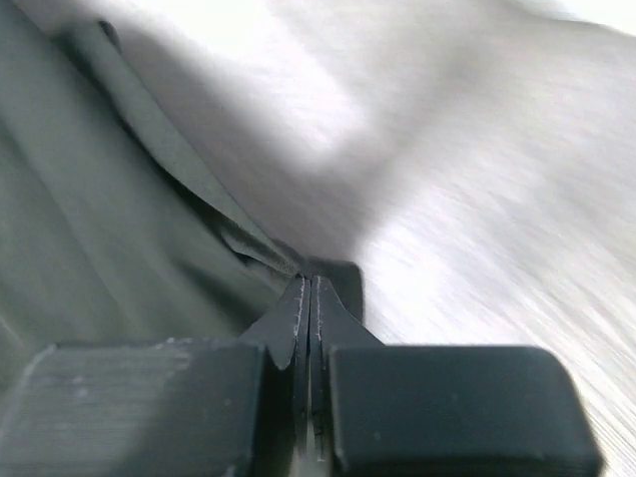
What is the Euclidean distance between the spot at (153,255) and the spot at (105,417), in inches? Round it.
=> ~8 inches
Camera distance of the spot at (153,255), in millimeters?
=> About 221 millimeters.
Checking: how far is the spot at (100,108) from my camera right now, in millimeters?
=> I'd estimate 202 millimeters.
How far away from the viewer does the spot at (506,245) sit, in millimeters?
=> Around 219 millimeters.
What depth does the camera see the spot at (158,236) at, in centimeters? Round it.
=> 22 centimeters from the camera.
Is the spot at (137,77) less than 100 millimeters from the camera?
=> no
